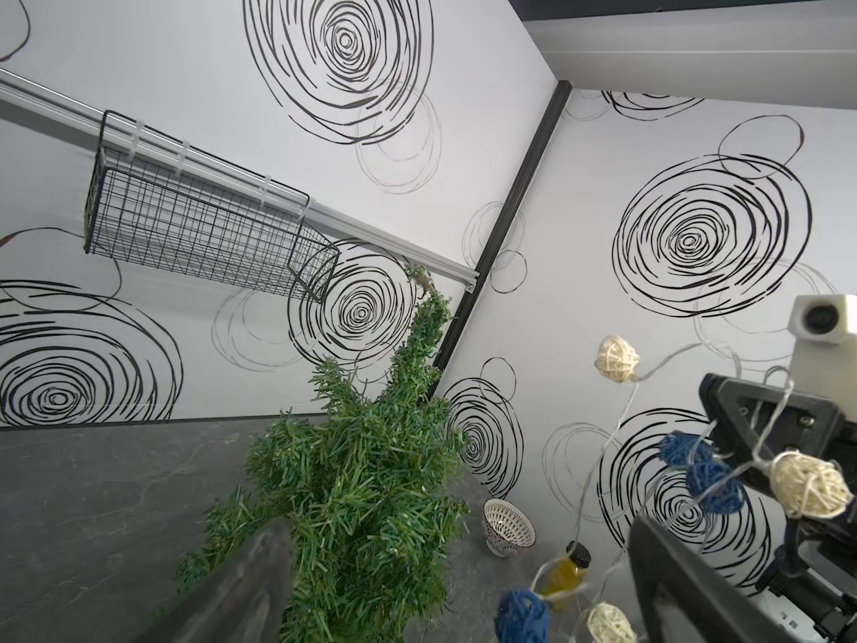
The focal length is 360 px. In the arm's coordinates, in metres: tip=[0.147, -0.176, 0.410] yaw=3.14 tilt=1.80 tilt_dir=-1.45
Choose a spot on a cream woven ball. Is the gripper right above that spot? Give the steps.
Cream woven ball: at (810, 487)
Where the gripper would land: below the picture
Offset right in the picture ≈ 0.203 m
Offset up in the picture ≈ 0.097 m
Picture right, in the arm's axes = (cos(yaw), sin(yaw)) = (cos(3.14), sin(3.14)) = (-1.000, 0.002)
Picture up, in the arm's axes = (-sin(yaw), cos(yaw)) = (-0.002, -1.000)
Move = offset right × picture right + offset up × picture up = 0.203 × (-1.000, 0.002) + 0.097 × (-0.002, -1.000) = (-0.203, -0.097) m
Target = tip + move = (0.147, -0.176) + (-0.203, -0.097) = (-0.056, -0.273) m
Distance to move = √((-0.203)² + (-0.097)²) = 0.225 m
Lined up (within 0.02 m)? 0.225 ≥ 0.02, so no
